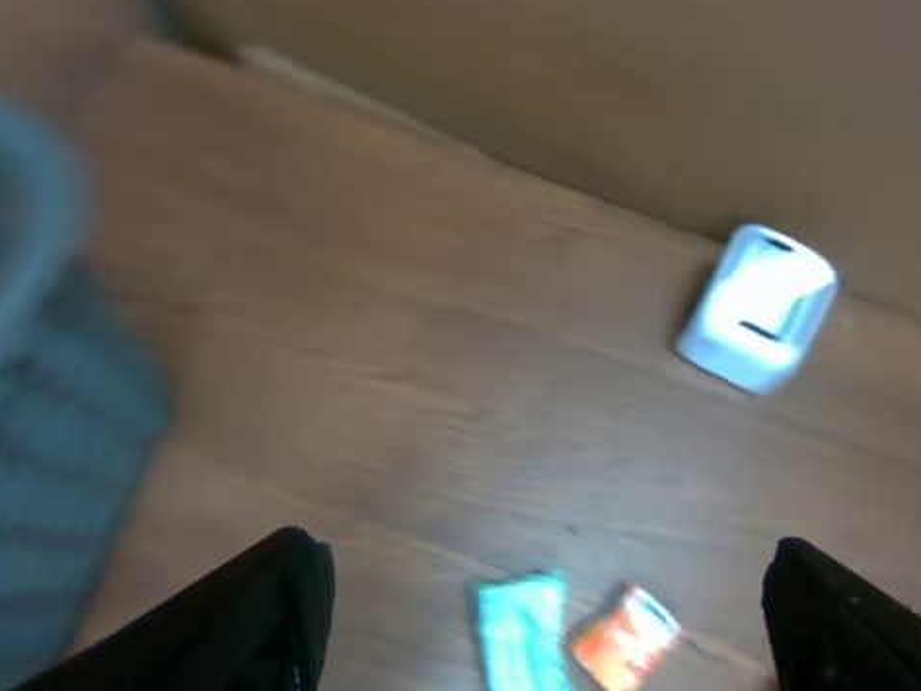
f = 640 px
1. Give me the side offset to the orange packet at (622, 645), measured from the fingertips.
Should be 5.9 cm right.
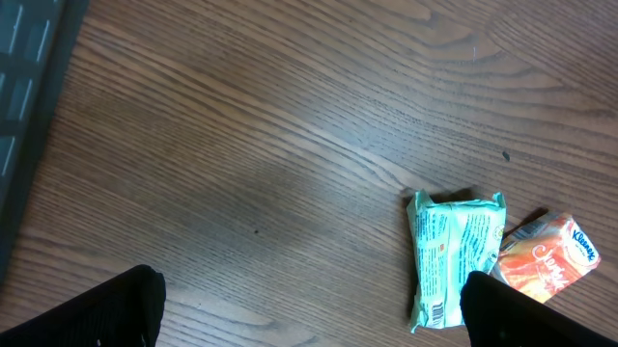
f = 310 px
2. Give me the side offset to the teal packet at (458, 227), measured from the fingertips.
Should be 11.4 cm right.
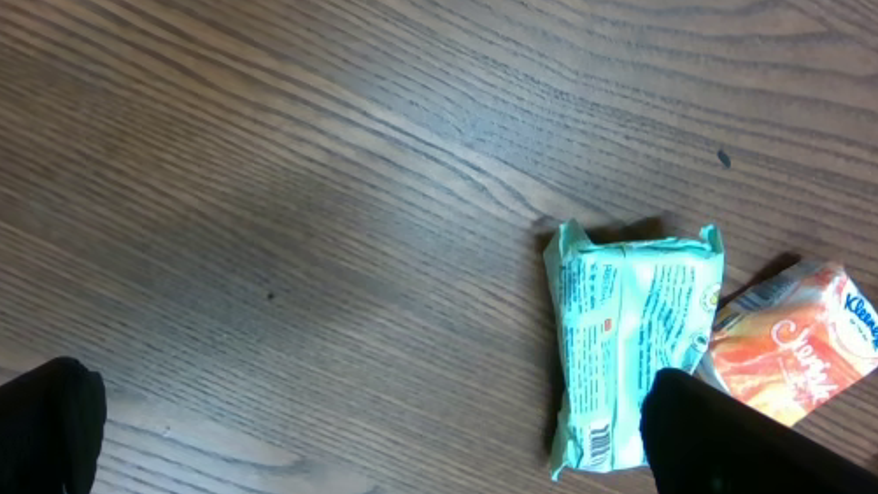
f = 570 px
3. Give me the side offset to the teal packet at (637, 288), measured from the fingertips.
Should be 11.4 cm right.
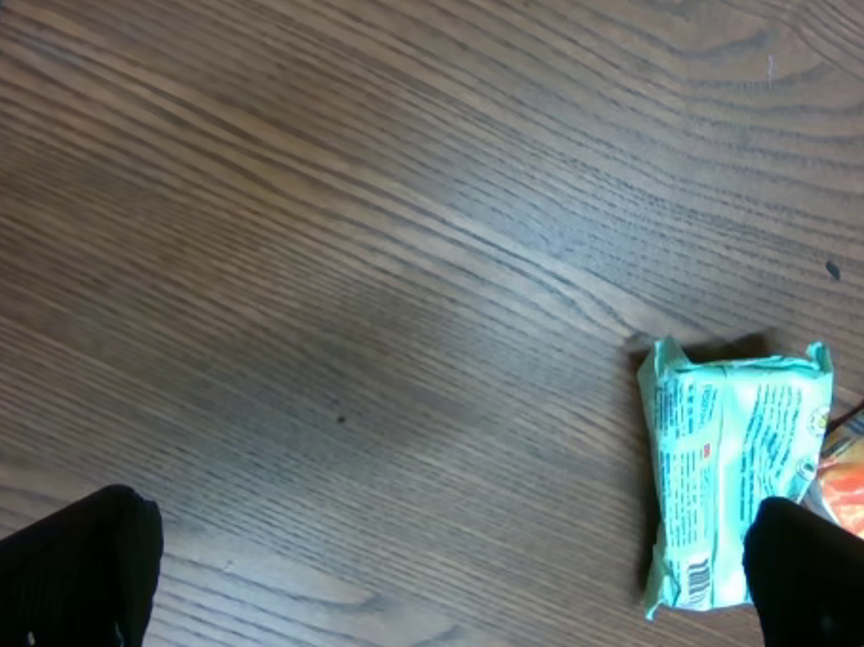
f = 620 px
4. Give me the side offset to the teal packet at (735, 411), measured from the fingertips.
Should be 11.2 cm right.
